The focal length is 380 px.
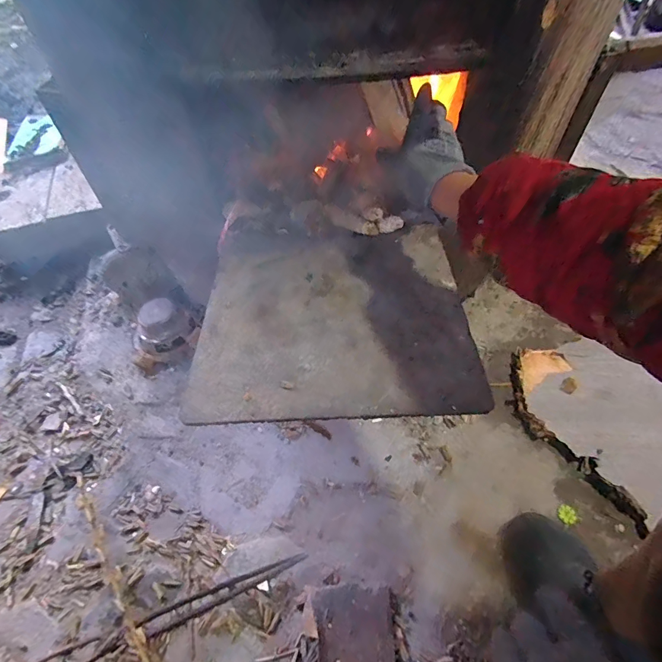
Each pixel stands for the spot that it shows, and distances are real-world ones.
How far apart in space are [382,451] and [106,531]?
0.518 m

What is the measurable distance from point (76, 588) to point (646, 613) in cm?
77.8

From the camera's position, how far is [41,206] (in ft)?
3.349

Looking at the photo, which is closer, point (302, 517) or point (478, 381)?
point (478, 381)

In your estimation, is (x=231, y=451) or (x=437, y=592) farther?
(x=231, y=451)

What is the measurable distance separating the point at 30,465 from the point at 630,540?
1102mm

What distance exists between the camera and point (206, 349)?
1.559 feet

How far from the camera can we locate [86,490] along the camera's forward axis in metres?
0.722

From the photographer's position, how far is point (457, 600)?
0.612 metres

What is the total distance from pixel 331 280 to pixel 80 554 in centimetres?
64.8

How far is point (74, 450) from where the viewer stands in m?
0.770

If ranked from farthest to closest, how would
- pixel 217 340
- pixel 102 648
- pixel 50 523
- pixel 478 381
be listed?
1. pixel 50 523
2. pixel 102 648
3. pixel 217 340
4. pixel 478 381

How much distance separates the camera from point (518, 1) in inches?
17.27

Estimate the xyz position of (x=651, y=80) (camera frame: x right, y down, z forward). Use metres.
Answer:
(1.541, -1.204, 1.836)

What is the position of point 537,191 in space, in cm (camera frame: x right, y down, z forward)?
(17.7, -11.9, 32.8)

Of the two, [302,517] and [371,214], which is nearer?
[371,214]

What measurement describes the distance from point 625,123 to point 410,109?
158.6cm

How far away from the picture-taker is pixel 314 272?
0.558 m

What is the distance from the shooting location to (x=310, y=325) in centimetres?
49.3

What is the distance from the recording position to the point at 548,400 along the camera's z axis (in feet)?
2.475

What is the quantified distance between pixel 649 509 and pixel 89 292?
126.3 cm

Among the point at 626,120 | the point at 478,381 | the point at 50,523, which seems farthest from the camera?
the point at 626,120

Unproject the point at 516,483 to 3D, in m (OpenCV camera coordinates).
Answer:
(0.344, 0.283, 0.707)
